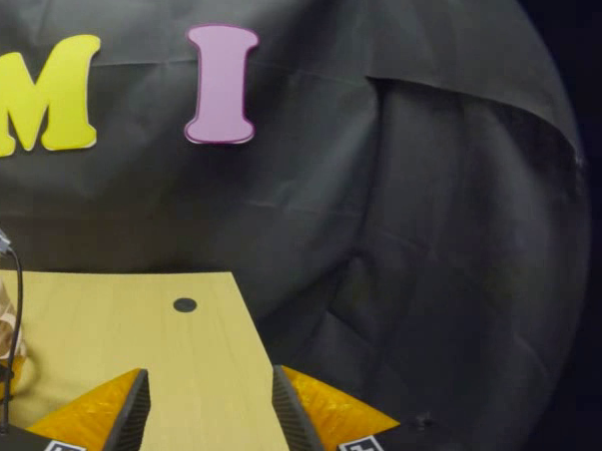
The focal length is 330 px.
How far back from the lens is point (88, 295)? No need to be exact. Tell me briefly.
Roughly 61 centimetres from the viewpoint.

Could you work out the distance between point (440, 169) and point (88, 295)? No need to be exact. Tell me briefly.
Close to 98 centimetres.

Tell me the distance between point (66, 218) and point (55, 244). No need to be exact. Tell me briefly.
About 11 centimetres.

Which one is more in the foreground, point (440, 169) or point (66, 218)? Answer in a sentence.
Point (66, 218) is closer.

